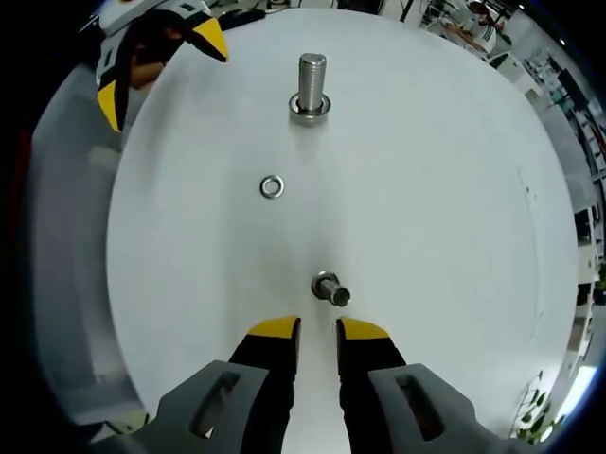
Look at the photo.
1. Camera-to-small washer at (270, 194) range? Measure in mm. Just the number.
151
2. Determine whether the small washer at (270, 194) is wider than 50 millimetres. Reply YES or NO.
NO
